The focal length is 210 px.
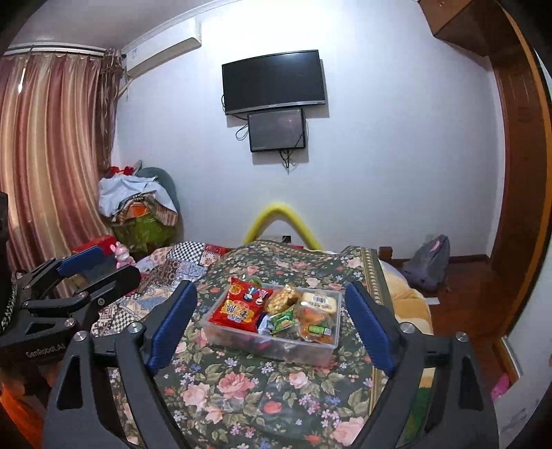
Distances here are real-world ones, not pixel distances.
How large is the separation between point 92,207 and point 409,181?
8.348 feet

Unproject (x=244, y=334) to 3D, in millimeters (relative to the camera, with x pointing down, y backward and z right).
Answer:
(183, -340, -45)

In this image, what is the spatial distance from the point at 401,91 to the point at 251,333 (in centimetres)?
170.9

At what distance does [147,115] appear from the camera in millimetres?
1563

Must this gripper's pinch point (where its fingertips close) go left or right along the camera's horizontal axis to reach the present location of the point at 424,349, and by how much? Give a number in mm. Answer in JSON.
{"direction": "right", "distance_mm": 60}

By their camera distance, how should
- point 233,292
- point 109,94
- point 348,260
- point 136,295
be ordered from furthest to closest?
point 109,94
point 136,295
point 348,260
point 233,292

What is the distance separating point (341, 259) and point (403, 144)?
1.139 metres

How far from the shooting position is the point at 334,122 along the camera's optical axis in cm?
130.3

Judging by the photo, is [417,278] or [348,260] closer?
[348,260]

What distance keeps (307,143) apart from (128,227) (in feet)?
4.953

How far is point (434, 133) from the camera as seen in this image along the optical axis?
1121 millimetres

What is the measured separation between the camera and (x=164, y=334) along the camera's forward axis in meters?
0.077

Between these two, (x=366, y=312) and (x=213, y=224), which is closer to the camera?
(x=366, y=312)

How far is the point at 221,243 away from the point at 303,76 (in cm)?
149.5

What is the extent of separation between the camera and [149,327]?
0.253 ft

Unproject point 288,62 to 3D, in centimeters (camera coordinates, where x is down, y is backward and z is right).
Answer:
(-115.1, -113.8, 13.1)

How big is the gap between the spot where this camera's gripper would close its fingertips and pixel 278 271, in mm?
520

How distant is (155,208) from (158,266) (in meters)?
0.633

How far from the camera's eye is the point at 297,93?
121.6 cm

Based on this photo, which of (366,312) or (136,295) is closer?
(366,312)

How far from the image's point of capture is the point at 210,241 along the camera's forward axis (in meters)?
1.871

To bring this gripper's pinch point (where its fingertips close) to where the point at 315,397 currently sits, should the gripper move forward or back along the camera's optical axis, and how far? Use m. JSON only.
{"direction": "forward", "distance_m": 0.131}

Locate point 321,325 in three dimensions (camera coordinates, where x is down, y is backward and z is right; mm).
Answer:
(156, -317, 85)

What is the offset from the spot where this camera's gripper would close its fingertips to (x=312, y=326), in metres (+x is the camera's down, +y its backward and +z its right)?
(0.123, -0.189, 0.068)

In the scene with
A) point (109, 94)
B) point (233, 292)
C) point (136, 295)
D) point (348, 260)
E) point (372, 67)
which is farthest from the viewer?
point (109, 94)

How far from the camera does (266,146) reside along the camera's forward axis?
139.7cm

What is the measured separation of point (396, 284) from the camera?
0.514 meters
